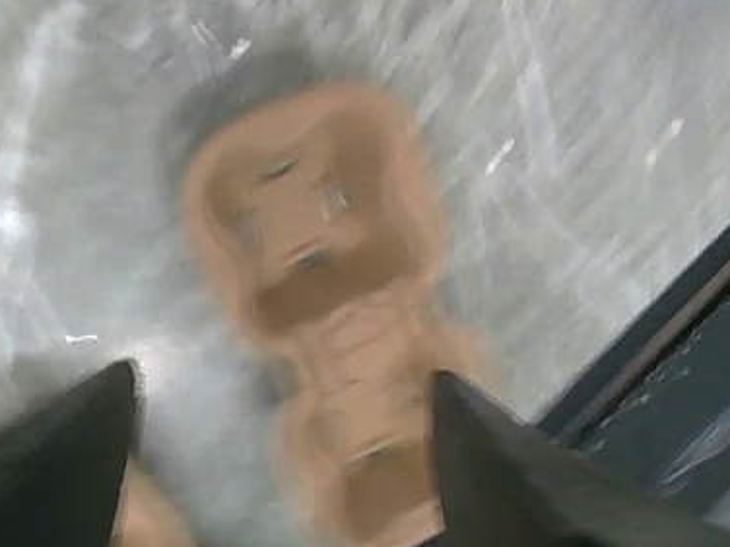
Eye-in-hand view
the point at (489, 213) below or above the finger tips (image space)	above
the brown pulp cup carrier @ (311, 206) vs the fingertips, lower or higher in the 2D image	higher
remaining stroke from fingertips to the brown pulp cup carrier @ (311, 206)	175 mm
